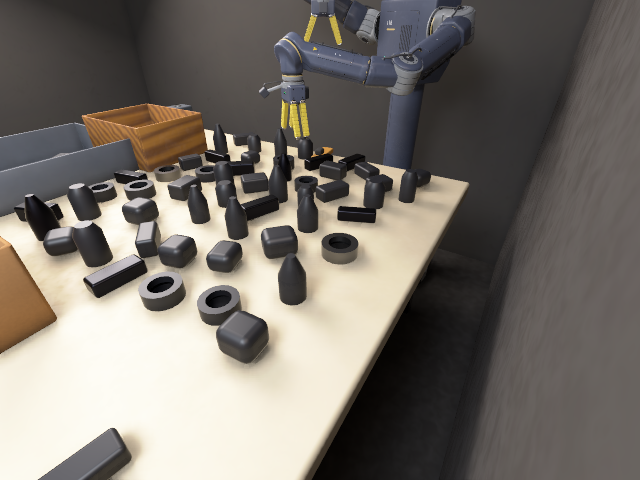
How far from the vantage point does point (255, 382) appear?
0.588m

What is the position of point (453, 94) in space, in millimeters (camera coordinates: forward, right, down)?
(1759, 721, -786)

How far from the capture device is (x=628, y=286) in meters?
0.234

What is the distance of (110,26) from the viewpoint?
8.733 feet

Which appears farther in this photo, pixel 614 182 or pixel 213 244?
pixel 213 244

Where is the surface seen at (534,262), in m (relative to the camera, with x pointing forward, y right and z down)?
(0.660, 0.435, 0.046)

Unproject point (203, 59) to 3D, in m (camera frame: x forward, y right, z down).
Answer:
(2.545, -0.911, -1.411)

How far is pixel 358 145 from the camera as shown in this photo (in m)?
2.195

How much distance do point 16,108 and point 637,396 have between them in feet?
10.924

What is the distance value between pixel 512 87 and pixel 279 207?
134.8cm

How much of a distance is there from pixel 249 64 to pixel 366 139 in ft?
3.388

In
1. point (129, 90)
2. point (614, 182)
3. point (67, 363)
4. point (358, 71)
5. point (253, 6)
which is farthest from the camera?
point (129, 90)

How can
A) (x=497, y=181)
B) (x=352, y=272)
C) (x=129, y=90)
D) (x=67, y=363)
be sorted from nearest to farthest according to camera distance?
(x=67, y=363), (x=352, y=272), (x=497, y=181), (x=129, y=90)

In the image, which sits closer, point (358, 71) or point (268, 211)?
point (358, 71)

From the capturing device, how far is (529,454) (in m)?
0.318

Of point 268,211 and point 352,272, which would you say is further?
point 268,211

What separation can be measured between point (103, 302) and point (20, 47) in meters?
2.614

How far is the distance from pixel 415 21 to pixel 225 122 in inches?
73.43

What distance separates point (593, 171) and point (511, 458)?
0.379m

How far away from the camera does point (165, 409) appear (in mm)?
546

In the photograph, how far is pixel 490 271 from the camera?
2.033 metres

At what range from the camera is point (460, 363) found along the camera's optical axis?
1478 mm

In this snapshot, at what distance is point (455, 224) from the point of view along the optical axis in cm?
209.8
